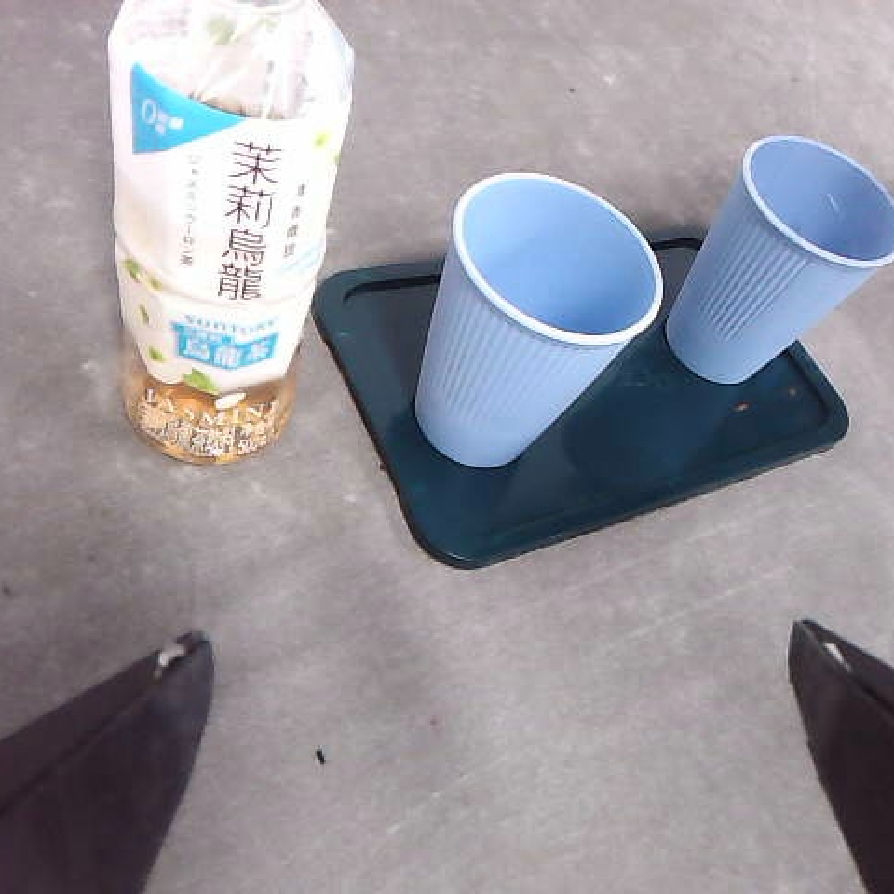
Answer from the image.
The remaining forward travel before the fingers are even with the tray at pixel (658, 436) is 30.8 centimetres.
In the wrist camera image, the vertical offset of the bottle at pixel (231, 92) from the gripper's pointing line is 8.0 centimetres up.
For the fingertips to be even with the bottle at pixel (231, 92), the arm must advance 12.7 centimetres.
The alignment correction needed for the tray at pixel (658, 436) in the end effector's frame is 7.9 centimetres right and 7.7 centimetres down.
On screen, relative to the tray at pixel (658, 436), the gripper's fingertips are lower.
